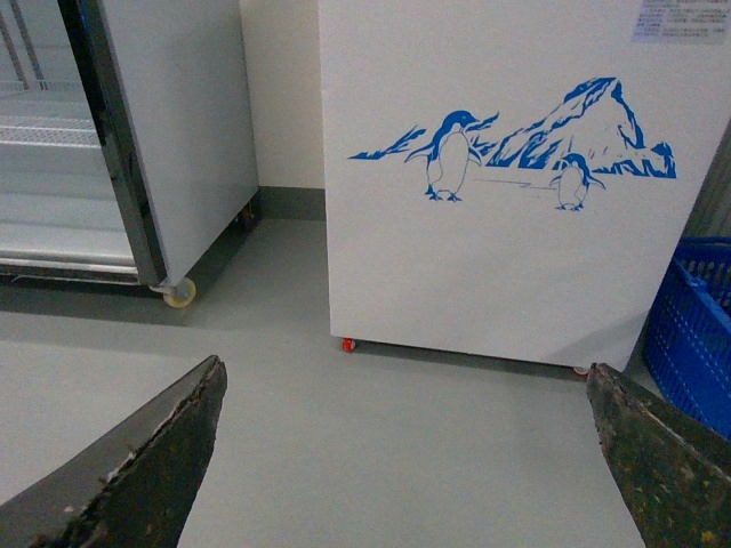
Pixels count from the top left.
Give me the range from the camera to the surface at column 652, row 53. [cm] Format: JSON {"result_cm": 51.1}
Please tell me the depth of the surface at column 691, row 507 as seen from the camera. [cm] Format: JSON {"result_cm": 7.2}
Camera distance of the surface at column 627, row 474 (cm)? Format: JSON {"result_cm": 8.6}
